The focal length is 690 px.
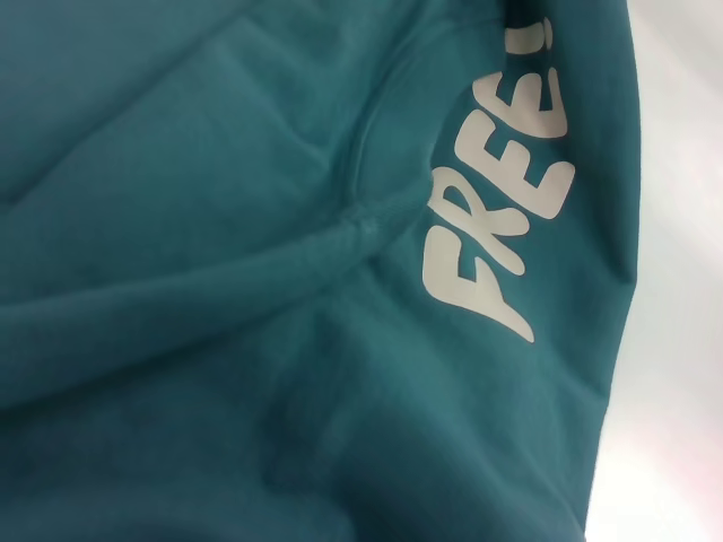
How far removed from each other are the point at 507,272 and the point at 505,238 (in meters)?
0.016

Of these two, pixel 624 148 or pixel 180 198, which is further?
pixel 624 148

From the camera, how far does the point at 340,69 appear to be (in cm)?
23.6

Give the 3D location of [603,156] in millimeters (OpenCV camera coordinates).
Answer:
(101, -48, 281)

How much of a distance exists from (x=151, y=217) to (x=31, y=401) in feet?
0.170

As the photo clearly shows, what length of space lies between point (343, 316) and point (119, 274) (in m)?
0.061

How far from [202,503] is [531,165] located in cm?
19.1

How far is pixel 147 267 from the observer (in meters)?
0.164

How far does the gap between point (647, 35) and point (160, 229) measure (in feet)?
1.190

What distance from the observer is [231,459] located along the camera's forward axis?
159mm

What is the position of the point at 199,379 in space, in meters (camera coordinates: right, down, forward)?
(-0.037, 0.025, 0.163)

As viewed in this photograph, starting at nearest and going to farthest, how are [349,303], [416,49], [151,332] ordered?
1. [151,332]
2. [349,303]
3. [416,49]

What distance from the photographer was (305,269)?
0.183 m

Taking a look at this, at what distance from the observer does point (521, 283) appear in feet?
0.797

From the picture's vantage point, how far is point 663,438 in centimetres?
25.6

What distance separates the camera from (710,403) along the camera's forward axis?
0.913 feet

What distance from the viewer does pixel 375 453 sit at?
6.74 inches

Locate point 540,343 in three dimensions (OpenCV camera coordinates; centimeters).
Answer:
(6.3, 2.3, 23.2)

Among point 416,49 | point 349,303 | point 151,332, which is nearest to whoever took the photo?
point 151,332

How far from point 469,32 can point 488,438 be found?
17.7cm

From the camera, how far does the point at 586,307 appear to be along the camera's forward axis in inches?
9.96

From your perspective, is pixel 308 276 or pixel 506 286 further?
pixel 506 286

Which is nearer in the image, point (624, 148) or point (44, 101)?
point (44, 101)
